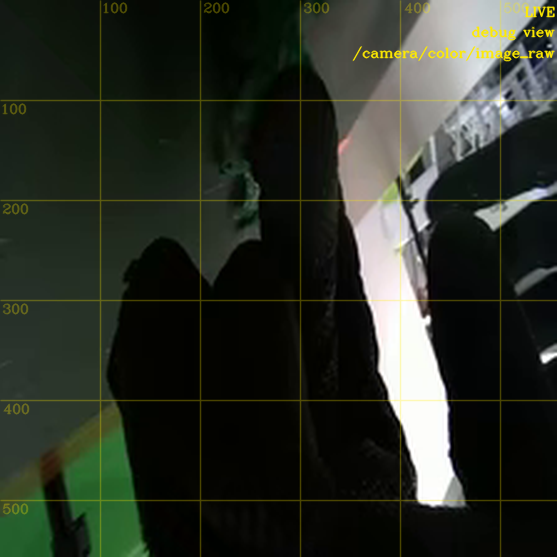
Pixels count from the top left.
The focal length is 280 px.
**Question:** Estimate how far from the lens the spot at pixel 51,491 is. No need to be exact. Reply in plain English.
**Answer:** Around 36 cm.

